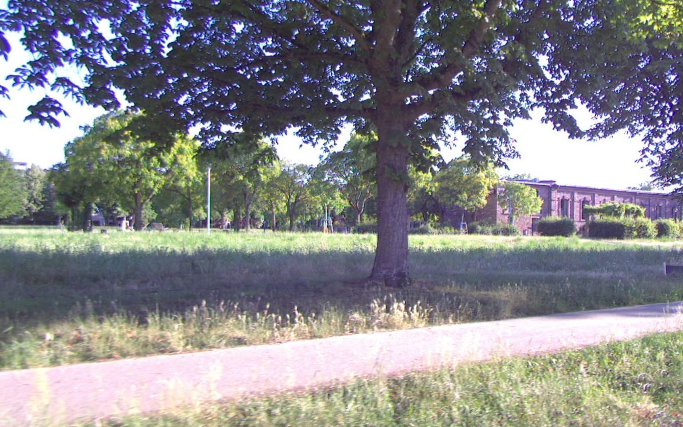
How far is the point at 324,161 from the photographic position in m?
46.8

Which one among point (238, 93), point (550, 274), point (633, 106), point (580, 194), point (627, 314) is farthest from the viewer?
point (580, 194)

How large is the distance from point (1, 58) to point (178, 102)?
2.91 meters

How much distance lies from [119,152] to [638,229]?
158ft

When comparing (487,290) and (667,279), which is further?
(667,279)

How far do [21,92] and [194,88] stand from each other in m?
2.76

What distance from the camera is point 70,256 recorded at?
35.6ft

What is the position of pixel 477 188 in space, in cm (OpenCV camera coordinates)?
(1493, -268, 5418)

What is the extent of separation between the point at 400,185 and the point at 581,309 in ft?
11.7

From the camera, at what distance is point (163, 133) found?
35.0 feet

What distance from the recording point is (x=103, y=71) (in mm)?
9079

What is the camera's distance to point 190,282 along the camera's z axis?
768 cm

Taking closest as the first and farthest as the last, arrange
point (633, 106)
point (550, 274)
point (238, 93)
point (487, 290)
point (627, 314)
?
point (627, 314) → point (487, 290) → point (238, 93) → point (550, 274) → point (633, 106)

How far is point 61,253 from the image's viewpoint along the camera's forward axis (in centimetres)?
1095

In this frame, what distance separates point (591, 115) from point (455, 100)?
8538 millimetres

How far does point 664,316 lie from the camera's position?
6.46 m

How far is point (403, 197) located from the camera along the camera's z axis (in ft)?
29.9

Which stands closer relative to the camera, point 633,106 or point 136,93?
point 136,93

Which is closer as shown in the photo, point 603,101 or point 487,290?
point 487,290

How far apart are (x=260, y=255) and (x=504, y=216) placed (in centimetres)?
4259

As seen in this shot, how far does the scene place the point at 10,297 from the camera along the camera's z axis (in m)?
6.39

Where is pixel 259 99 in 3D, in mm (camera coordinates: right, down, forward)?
(-1450, -1963, 9267)

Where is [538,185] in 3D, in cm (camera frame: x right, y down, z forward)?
(2548, -350, 6288)
